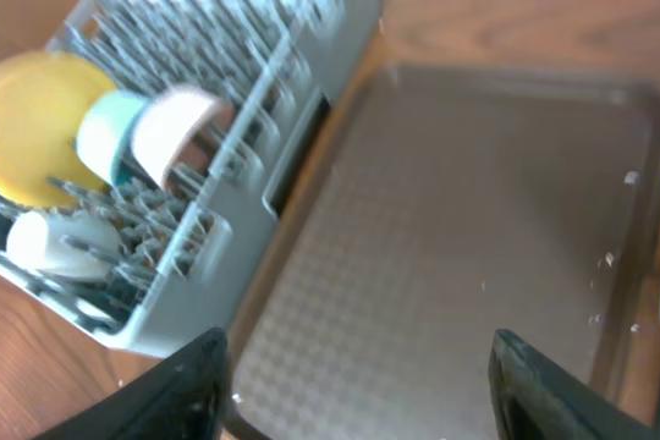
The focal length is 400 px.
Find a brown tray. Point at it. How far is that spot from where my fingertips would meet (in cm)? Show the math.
Where the fingertips would meet: at (353, 364), depth ≈ 9.5 cm
Brown tray: at (478, 224), depth ≈ 33.9 cm
Forward = object depth - fingertip depth = 33.9 - 9.5 = 24.4 cm
Right of the fingertips ≈ 10.6 cm
Down from the fingertips ≈ -3.0 cm
Distance = √(forward² + right² + down²) = √(24.4² + 10.6² + (-3.0)²) = 26.8 cm
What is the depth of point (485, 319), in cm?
30.6
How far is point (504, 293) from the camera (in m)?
0.309
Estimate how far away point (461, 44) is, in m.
0.431
